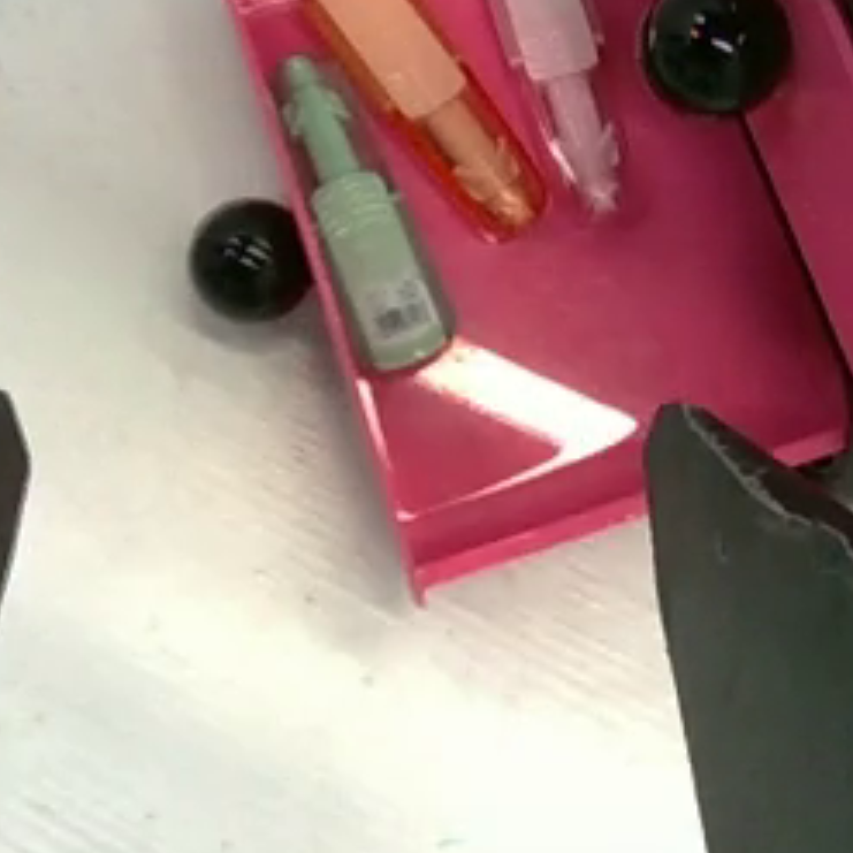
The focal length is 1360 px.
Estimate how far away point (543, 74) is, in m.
0.343
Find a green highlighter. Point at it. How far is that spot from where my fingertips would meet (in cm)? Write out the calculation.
Where the fingertips would meet: pixel (330, 436), depth ≈ 14.9 cm
Green highlighter: pixel (374, 264), depth ≈ 33.0 cm
Ahead = object depth − fingertip depth = 33.0 − 14.9 = 18.1 cm
Right of the fingertips ≈ 0.3 cm
Down from the fingertips ≈ -2.2 cm
Straight-line distance = √(ahead² + right² + down²) = √(18.1² + 0.3² + (-2.2)²) = 18.2 cm
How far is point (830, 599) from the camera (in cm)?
9.3
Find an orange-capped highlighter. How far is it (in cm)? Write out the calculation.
Location: (360, 5)
Edge pixels: (388, 120), (465, 66)
Size in the image = √((465 − 388)² + (120 − 66)²) = 94 px
Real size ≈ 2.4 cm
Distance = focal length × real size / size in the image = 1360 × 2.4 / 94 = 34.7 cm
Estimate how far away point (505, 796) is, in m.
0.326
